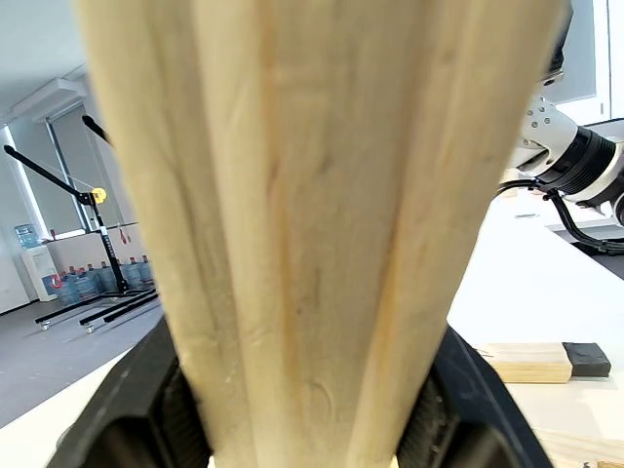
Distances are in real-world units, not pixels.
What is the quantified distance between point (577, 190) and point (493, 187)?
34.1cm

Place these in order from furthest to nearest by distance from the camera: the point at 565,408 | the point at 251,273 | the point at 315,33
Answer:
the point at 565,408 → the point at 251,273 → the point at 315,33

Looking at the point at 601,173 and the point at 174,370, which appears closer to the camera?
the point at 174,370

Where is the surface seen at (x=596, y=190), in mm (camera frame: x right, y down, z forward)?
(272, -62, 282)

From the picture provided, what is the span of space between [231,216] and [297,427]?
4.6cm

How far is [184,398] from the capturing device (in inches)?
2.49

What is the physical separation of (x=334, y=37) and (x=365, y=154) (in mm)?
16

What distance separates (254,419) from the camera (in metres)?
0.062

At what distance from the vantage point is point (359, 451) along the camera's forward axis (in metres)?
0.070

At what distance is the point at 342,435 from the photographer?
66 millimetres

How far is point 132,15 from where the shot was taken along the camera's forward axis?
0.133 feet

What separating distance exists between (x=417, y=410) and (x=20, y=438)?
0.457 m

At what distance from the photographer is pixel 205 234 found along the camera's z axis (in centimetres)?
5.1

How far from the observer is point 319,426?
0.062 m

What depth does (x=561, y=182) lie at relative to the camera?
29.3cm

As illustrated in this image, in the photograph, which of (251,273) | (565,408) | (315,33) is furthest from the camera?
(565,408)

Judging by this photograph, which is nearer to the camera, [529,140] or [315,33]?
[315,33]

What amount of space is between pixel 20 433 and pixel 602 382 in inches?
23.01

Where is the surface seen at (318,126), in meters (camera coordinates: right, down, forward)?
(0.001, -0.020, 0.045)

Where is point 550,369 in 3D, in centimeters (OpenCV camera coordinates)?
(19.8, 9.4, 24.6)

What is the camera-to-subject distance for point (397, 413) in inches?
2.40

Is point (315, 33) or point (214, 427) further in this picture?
point (214, 427)

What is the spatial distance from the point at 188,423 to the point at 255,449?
16mm
